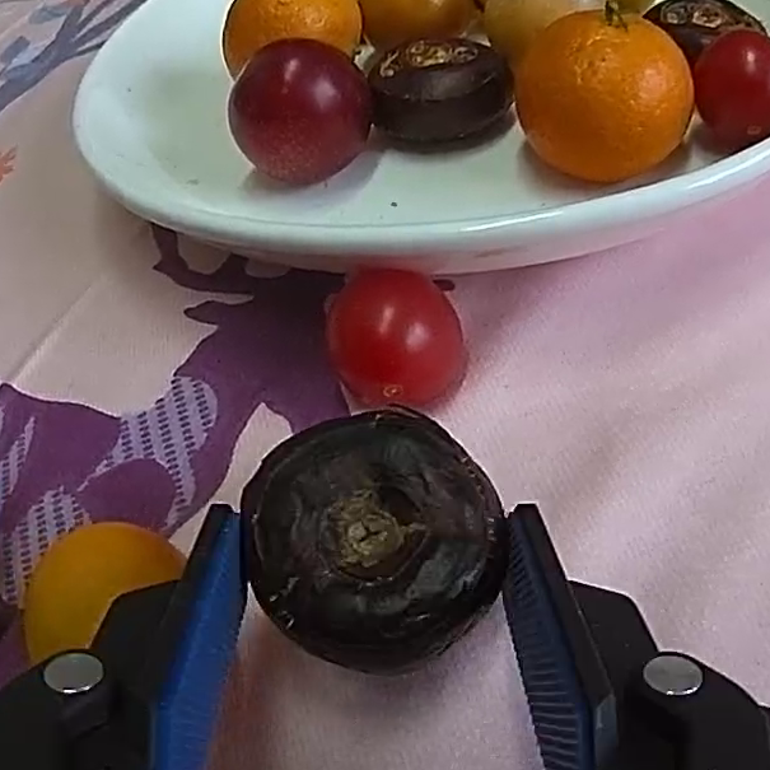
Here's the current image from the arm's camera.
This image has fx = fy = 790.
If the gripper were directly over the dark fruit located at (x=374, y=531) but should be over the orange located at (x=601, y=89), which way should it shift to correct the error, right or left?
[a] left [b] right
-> b
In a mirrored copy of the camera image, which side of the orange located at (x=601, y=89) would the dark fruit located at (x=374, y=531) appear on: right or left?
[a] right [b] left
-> a
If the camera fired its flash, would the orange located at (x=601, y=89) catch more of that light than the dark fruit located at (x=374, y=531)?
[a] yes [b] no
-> b
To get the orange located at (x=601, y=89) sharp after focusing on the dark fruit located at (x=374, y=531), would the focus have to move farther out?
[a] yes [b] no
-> a
